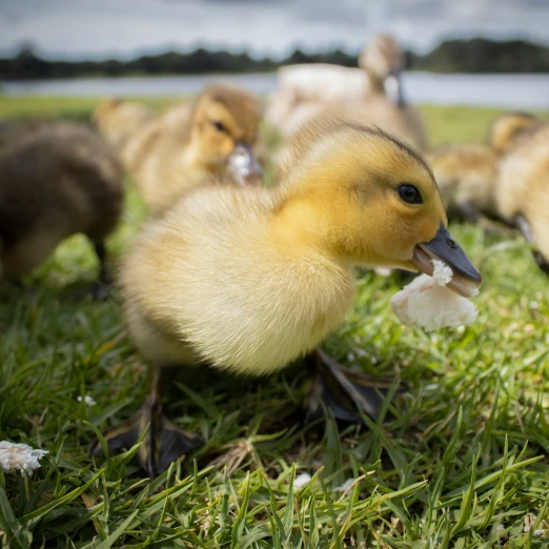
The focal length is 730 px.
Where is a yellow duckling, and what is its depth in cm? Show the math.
Location: (278, 272)
Edge pixels: (92, 449), (426, 165)
Size in the image = sqrt((426 - 92)^2 + (449 - 165)^2) = 438 px
Physical size: about 12.6 cm
Distance = focal length * physical size / size in the image = 730 * 12.6 / 438 = 21.0 cm
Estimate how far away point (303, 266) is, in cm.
20.7
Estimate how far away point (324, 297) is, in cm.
20.5
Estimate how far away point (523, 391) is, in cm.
25.7
